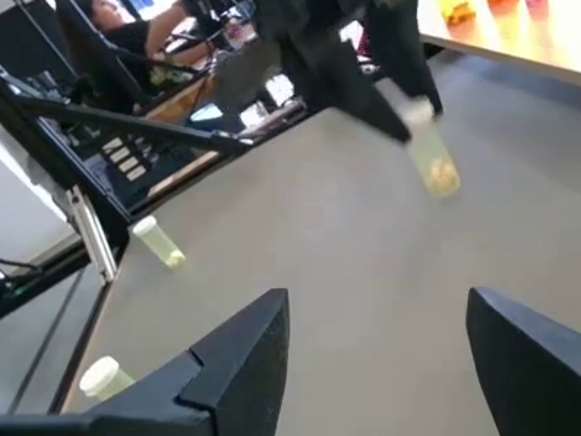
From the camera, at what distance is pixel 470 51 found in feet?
1.577

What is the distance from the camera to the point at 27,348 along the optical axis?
275.6 cm

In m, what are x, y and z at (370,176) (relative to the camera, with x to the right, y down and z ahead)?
(0.079, -0.040, 0.463)

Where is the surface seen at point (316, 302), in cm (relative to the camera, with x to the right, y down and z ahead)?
(2.1, 6.3, 35.6)

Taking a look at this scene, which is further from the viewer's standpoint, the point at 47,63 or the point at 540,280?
the point at 47,63

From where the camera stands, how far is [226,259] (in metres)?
0.496

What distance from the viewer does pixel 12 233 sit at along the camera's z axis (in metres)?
3.449

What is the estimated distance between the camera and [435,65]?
1.990 feet

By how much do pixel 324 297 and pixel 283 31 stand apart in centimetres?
19.0

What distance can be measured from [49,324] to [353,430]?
9.904 ft

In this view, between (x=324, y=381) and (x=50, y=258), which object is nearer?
(x=324, y=381)

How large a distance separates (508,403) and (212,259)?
446mm

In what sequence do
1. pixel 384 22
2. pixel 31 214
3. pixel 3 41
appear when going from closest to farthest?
pixel 384 22 → pixel 3 41 → pixel 31 214

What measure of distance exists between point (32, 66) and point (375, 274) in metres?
3.301

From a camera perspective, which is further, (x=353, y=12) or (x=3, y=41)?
(x=3, y=41)

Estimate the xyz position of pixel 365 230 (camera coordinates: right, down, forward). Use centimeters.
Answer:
(6.3, 1.1, 39.6)

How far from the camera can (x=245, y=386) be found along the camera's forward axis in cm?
7.3

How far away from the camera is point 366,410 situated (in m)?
0.255

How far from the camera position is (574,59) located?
33.3cm

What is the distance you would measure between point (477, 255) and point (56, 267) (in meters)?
0.669

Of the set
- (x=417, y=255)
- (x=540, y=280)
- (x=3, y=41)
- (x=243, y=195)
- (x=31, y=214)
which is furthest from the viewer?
(x=31, y=214)

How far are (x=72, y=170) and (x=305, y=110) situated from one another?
1.085ft

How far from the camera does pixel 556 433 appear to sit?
0.066 m
